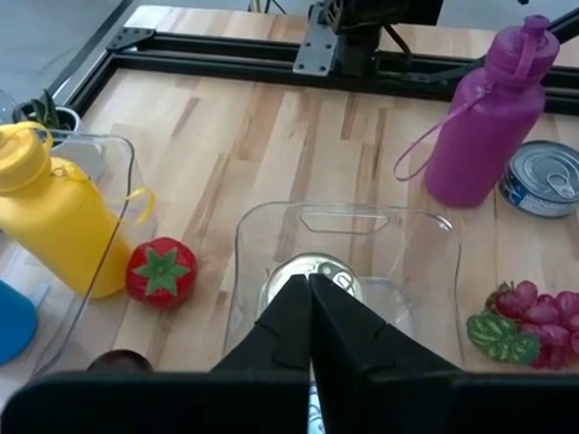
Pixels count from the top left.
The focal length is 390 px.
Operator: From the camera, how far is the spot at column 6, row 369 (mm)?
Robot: about 345 millimetres
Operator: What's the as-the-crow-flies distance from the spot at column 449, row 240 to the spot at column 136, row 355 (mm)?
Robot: about 322 millimetres
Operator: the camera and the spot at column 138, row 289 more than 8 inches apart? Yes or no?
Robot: yes
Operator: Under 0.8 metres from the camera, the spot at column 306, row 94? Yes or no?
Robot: yes
